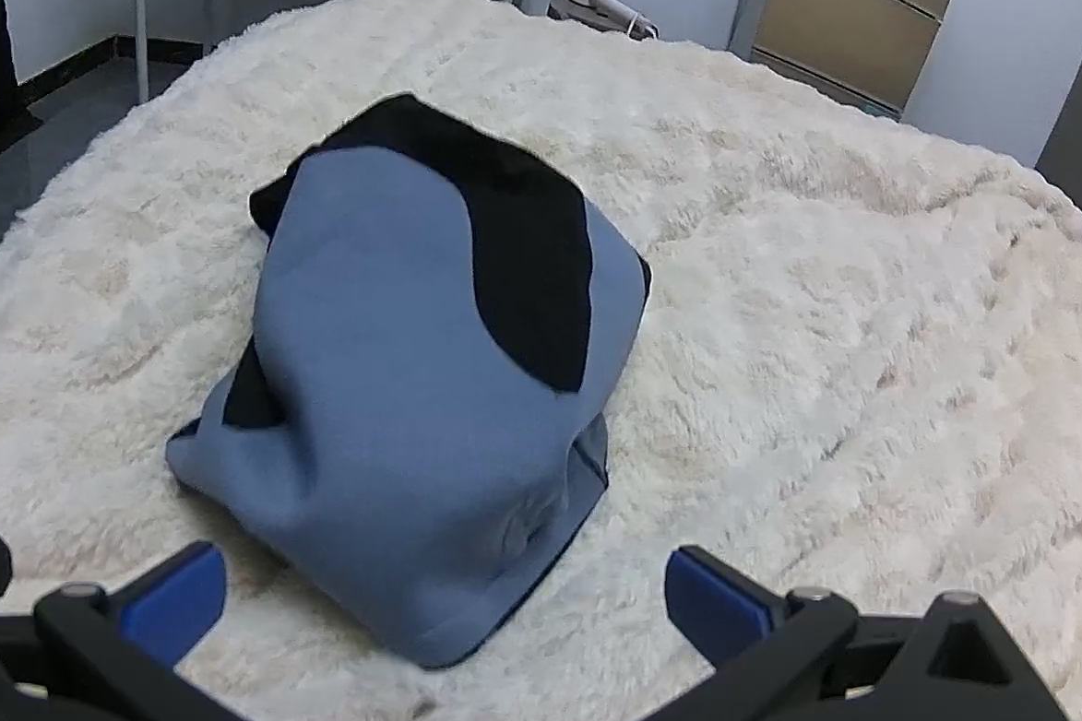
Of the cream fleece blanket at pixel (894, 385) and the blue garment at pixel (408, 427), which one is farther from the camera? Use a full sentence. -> Of the pair the blue garment at pixel (408, 427) and the cream fleece blanket at pixel (894, 385), the one farther out is the cream fleece blanket.
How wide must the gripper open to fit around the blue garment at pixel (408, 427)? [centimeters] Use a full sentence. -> The width across the blue garment at pixel (408, 427) works out to 22.4cm.
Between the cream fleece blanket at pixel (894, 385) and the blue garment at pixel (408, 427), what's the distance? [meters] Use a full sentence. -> Measured in 3D, the distance from the cream fleece blanket at pixel (894, 385) to the blue garment at pixel (408, 427) is 0.386m.
